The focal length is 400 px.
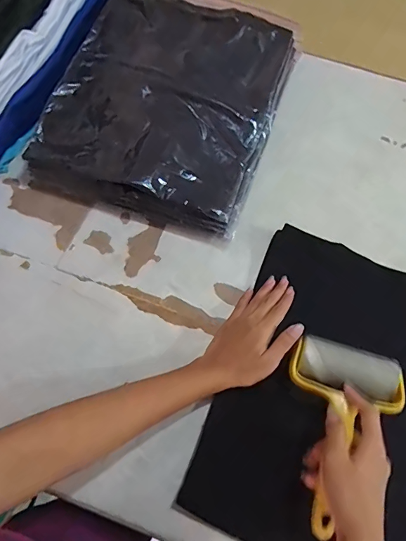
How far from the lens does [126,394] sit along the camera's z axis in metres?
0.38

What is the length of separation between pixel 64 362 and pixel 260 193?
334 millimetres

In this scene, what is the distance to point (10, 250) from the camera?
530 millimetres

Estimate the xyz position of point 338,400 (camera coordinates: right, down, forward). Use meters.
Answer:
(0.135, 0.128, 0.396)

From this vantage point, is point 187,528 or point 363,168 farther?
point 363,168

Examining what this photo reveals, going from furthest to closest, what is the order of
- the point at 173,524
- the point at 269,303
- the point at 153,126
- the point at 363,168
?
1. the point at 363,168
2. the point at 153,126
3. the point at 269,303
4. the point at 173,524

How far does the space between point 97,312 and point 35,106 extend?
32.8 centimetres

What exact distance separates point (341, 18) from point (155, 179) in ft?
1.47

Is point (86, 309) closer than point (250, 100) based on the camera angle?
Yes

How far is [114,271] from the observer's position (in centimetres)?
51.5

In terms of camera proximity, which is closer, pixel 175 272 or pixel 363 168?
pixel 175 272

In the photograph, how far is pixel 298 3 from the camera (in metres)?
0.66

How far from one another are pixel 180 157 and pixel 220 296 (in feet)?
0.61

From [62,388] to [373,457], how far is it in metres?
0.32

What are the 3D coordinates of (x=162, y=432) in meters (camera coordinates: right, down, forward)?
(-0.043, 0.174, 0.436)

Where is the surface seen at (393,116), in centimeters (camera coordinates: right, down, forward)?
(29.7, -24.0, 62.4)

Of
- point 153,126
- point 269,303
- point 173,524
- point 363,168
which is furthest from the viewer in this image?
point 363,168

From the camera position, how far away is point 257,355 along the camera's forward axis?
1.409ft

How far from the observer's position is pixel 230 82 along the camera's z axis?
578 mm

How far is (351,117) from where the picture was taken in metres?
0.62

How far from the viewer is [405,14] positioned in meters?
0.67

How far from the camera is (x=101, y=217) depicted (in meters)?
0.55

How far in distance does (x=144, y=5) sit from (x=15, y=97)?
0.819 ft
